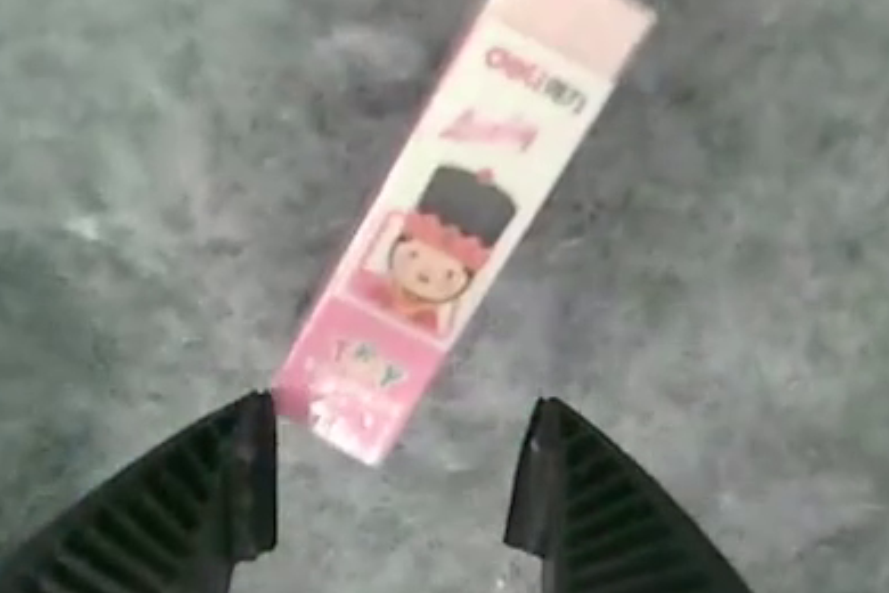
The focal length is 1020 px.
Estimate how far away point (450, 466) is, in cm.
13.7
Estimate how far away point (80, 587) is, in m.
0.095
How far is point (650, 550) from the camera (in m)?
0.102
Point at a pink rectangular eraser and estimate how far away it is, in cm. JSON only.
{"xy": [529, 76], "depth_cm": 10.5}
